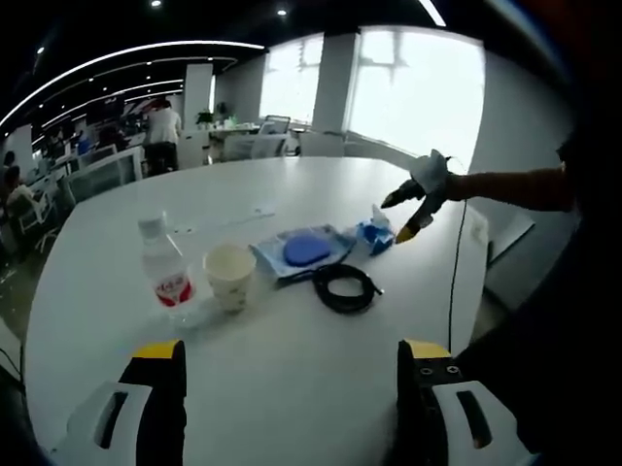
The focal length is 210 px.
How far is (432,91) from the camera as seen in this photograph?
1.347m

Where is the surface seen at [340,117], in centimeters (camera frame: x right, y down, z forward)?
(51.9, -174.7, 240.0)

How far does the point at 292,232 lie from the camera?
0.449 m

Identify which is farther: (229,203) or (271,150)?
(271,150)

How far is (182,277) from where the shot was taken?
0.205m

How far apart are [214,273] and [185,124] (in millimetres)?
4945

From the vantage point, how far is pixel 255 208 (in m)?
0.551

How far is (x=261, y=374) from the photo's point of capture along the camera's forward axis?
0.227m

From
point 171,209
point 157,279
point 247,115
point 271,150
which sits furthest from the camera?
point 247,115

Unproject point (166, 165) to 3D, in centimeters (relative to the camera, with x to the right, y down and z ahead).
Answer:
(-175.2, -103.2, 208.9)

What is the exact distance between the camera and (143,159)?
1.735 m

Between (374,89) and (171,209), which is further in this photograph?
(374,89)

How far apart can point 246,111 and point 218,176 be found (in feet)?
14.166

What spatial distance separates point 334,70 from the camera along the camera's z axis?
2067mm

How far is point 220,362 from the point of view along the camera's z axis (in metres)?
0.231

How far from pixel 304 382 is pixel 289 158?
97.2 cm

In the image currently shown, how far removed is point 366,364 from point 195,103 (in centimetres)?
526.6
